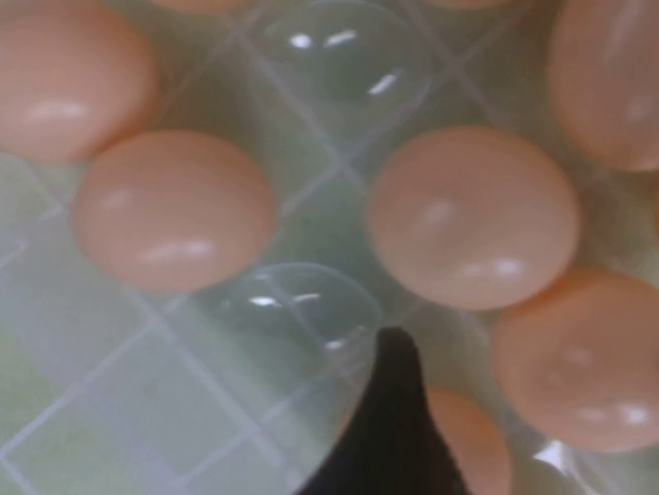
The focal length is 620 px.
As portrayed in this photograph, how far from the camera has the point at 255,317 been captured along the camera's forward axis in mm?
199

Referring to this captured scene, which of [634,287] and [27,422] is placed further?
[27,422]

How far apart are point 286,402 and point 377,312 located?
44mm

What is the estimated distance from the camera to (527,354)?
0.523 feet

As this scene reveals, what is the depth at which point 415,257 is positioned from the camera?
5.90 inches

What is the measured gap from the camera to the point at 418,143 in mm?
153

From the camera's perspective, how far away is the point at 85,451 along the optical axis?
222 mm

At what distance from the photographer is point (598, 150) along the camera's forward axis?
0.465ft

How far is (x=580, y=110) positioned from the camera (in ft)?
0.450

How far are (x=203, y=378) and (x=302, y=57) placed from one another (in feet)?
0.355

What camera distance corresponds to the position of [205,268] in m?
0.165

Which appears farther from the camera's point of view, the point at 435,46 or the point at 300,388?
the point at 300,388

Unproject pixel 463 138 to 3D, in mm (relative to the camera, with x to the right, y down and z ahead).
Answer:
(34, -28, 149)

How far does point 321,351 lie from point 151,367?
0.061 meters

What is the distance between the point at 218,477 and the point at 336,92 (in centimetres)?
13.3

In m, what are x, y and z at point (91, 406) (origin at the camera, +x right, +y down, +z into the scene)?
(-0.080, 0.053, 0.219)

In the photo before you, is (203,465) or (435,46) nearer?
(435,46)

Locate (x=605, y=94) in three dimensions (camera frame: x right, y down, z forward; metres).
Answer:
(0.059, -0.033, 0.130)

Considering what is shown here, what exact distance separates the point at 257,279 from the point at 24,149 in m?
0.075

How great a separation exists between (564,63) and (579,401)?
0.079 m

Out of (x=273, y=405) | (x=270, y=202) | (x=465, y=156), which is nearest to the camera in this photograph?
(x=465, y=156)

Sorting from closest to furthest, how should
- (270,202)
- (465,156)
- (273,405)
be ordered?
1. (465,156)
2. (270,202)
3. (273,405)

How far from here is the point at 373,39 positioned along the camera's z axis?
6.75 inches
